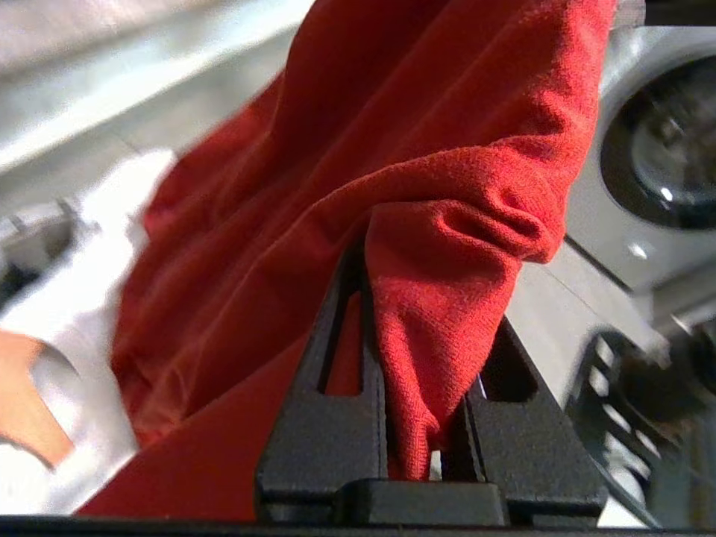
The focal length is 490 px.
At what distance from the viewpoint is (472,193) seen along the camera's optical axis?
10.0 cm

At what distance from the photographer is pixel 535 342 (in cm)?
124.9

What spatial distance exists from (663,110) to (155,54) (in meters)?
1.244

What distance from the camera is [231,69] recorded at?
112.4 cm

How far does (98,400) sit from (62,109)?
1.791ft

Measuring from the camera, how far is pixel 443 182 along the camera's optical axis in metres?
0.104

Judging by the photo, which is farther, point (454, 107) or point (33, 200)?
point (33, 200)

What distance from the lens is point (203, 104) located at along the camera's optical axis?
42.08 inches

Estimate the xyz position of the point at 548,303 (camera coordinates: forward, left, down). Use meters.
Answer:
(1.372, -0.545, 0.098)

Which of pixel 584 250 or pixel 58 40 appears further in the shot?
pixel 584 250

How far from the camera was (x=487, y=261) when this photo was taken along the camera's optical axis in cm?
9.8

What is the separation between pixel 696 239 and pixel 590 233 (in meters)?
0.281

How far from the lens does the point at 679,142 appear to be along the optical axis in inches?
52.66

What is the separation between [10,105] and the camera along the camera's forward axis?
2.090ft

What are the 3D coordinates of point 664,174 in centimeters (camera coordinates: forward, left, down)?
(133.4, -85.5, -26.2)

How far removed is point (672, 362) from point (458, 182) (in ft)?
1.639

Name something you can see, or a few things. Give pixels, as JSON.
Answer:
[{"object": "matt red knit-cloth T-shirt", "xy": [405, 149]}]

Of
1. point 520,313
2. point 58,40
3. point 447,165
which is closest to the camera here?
point 447,165
